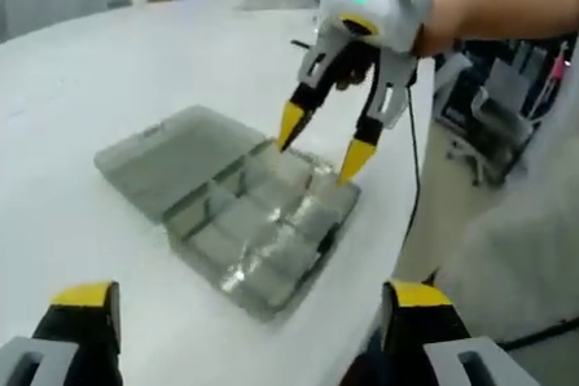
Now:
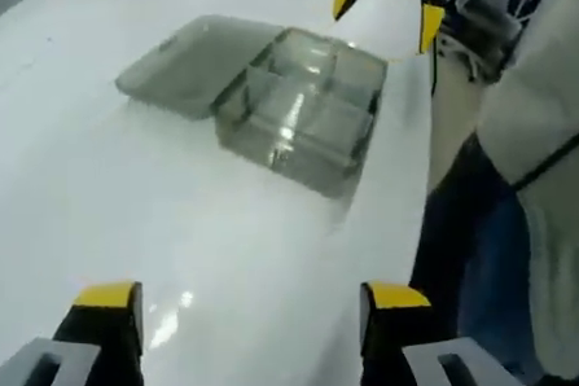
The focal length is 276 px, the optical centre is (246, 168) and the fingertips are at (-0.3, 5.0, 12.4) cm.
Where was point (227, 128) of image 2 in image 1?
[176, 240]
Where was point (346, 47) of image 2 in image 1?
[322, 168]
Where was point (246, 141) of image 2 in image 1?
[190, 258]
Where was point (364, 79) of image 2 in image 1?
[334, 203]
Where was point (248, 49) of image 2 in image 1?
[223, 155]
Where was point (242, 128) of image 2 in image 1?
[185, 247]
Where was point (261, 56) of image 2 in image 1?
[230, 168]
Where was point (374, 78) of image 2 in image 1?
[345, 202]
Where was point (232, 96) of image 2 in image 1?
[188, 208]
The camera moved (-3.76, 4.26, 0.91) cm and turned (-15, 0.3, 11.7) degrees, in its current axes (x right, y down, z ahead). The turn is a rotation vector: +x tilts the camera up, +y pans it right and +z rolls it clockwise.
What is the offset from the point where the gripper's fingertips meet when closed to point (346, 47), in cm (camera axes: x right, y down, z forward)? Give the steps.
Same point in image 1: (322, 168)
Lens distortion: too large to triangulate
Depth by eye ~ 26.3 cm
Right of the camera ~ 10.8 cm
Down from the camera ~ -13.1 cm
From the fingertips = (right, down, depth) - fingertips = (10.8, -13.1, 26.3) - (-0.3, 5.0, 12.4) = (11.1, -18.1, 13.9) cm
Between the fingers? no
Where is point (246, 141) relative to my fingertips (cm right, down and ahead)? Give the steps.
Same point in image 1: (190, 258)
Lens distortion: too large to triangulate
Depth by eye ~ 21.1 cm
Right of the camera = (x - centre x) * depth / focal length = (246 - 246) * 21.1 / 276 = 0.0 cm
Down from the camera = (y - centre y) * depth / focal length = (141 - 168) * 21.1 / 276 = -2.1 cm
From the fingertips = (right, down, depth) - fingertips = (0.0, -2.1, 21.1) - (-0.3, 5.0, 12.4) = (0.3, -7.1, 8.7) cm
Between the fingers? no
